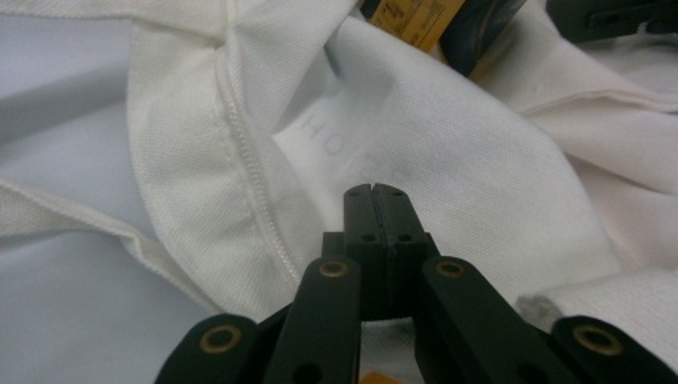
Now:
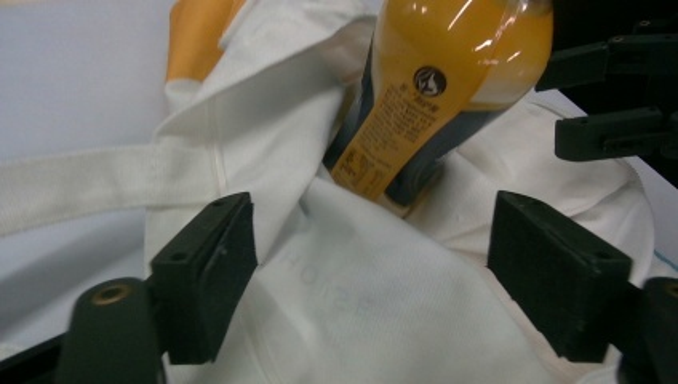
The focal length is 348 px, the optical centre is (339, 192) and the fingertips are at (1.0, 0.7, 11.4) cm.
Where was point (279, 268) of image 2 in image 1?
[298, 134]
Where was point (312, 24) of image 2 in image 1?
out of view
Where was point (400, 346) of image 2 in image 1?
[441, 227]
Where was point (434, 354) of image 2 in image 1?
[484, 238]
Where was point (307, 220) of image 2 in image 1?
[337, 80]
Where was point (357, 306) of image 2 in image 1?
[389, 177]
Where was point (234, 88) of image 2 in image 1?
out of view
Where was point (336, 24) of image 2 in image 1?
out of view
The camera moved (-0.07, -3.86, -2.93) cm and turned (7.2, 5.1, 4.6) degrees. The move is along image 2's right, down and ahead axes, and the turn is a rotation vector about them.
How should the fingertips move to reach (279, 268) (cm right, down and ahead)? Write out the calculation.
Same point in image 1: (298, 134)
Lens distortion: small
With the camera's turn undone = (298, 134) rotated by (-7.2, -5.1, -4.6) degrees = (264, 182)
Disparity in y = 182 - 268 = -86 px
Pixels from centre = 182 - 192 = -10 px
Depth = (focal length · move down - pixels from centre · move ahead) / disparity = (348 · (-3.86) - (-10) · (-2.93)) / (-86) = (-1343.28 - 29.3) / (-86) = -1372.58 / (-86) = 16.0 cm
Right of the camera = (x - centre x) · depth / focal length = (279 - 339) · 16.0 / 348 = -2.8 cm
Down from the camera = (y - centre y) · depth / focal length = (268 - 192) · 16.0 / 348 = 3.5 cm
From the fingertips = (right, down, depth) - fingertips = (-2.8, 3.5, 16.0) - (1.0, 0.7, 11.4) = (-3.8, 2.8, 4.6) cm
Would closing now pinch that exact spot? no
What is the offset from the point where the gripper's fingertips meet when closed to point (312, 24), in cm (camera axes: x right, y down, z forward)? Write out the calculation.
Same point in image 1: out of view, so can't triangulate
Depth by eye ≈ 15.8 cm
Right of the camera = (x - centre x) · depth / focal length = (312 - 339) · 15.8 / 348 = -1.2 cm
Down from the camera = (y - centre y) · depth / focal length = (24 - 192) · 15.8 / 348 = -7.6 cm
From the fingertips = (right, down, depth) - fingertips = (-1.2, -7.6, 15.8) - (1.0, 0.7, 11.4) = (-2.2, -8.3, 4.4) cm
Would closing now pinch that exact spot? no
